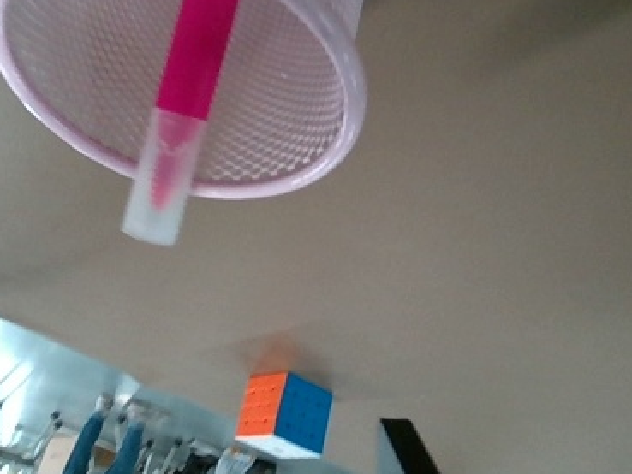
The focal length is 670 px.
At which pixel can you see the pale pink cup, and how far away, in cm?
[81, 12], 17.0 cm

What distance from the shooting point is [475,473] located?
79.4 centimetres

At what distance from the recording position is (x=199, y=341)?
23.29 inches

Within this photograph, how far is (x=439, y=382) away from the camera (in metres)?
0.56

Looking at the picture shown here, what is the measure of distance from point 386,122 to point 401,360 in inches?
11.07

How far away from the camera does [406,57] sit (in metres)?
0.26

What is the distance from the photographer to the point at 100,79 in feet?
0.58

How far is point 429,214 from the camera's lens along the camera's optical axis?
1.141 ft

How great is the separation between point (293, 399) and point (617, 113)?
0.43 metres

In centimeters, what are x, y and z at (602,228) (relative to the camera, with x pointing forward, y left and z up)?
(33.2, -13.4, 0.5)

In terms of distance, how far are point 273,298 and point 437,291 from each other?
11.9 centimetres

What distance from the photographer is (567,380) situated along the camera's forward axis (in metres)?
0.50

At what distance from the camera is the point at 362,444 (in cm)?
79.0

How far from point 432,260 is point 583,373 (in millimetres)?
173

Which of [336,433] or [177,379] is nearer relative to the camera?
[177,379]

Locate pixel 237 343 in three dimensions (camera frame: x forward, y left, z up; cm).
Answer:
(57.6, 6.9, -9.1)

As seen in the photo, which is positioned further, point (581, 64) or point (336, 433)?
point (336, 433)

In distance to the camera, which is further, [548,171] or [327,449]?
[327,449]
